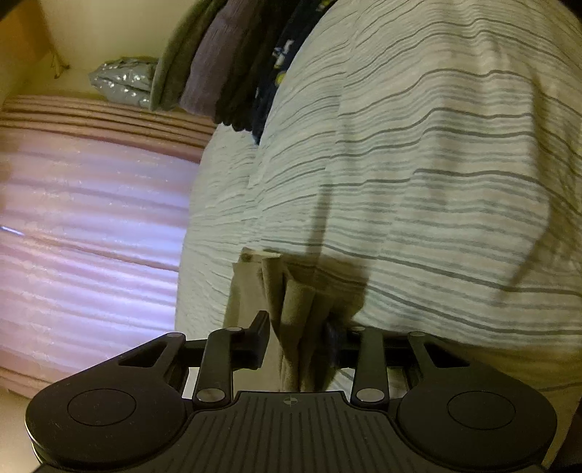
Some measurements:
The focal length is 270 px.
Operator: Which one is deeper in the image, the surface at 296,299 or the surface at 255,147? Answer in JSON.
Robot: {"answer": "surface at 255,147"}
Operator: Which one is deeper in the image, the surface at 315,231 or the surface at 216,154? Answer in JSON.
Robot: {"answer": "surface at 216,154"}
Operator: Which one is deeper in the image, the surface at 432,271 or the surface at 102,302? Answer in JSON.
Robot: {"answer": "surface at 102,302"}
